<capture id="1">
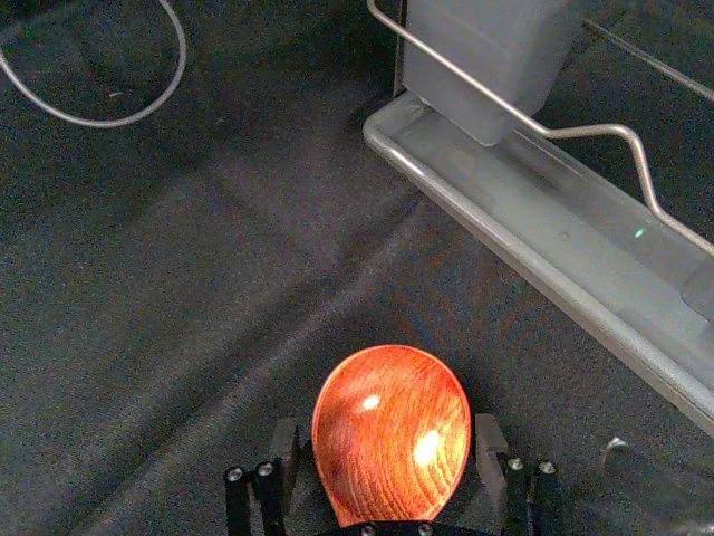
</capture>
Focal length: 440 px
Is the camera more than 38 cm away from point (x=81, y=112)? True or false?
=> false
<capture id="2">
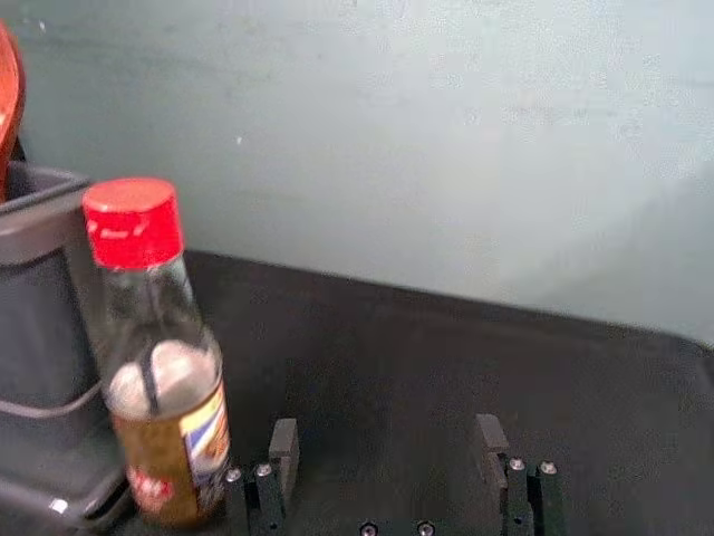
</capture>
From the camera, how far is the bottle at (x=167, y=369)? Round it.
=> 17 cm
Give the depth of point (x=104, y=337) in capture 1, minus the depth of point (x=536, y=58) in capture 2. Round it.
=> -37 cm
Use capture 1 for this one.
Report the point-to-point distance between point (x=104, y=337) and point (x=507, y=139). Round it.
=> 23 cm
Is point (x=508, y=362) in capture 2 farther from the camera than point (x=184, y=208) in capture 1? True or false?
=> true
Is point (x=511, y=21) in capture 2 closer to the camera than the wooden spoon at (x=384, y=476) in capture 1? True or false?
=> false
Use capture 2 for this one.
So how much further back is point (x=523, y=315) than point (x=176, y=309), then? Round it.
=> 23 cm
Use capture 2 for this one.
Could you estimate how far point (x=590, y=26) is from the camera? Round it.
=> 55 cm
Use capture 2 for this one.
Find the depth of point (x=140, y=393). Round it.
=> 18 cm
